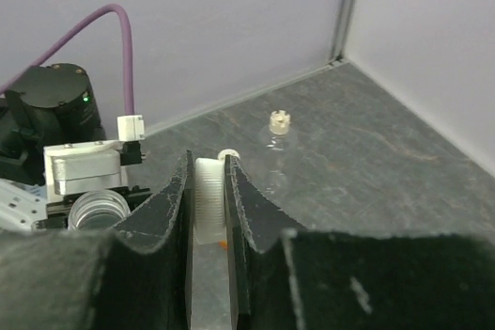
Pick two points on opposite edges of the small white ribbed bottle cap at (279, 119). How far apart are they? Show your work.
Real size ≈ 4.0 cm
Endpoints: (279, 110), (279, 134)
Size in pixels = 134 − 110 = 24 px
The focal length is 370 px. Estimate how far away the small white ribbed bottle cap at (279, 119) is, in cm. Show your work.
Depth = focal length × real size / size in pixels = 370 × 4.0 / 24 = 61.7 cm
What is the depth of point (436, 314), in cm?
3.0
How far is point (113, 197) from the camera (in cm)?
20.4
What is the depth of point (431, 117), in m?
0.824
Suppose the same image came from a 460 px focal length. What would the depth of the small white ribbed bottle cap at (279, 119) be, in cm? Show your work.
Depth = focal length × real size / size in pixels = 460 × 4.0 / 24 = 76.7 cm
